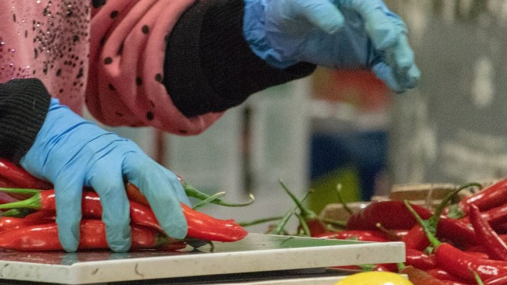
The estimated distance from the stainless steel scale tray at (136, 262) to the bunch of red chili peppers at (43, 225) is 14.4 cm.
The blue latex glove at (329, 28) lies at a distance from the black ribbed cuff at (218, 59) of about 18.1 cm.
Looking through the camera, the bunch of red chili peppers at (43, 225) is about 116.2 cm away.
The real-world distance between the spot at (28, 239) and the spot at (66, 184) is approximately 5.5 cm.
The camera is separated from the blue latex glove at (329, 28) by 127.4 cm.
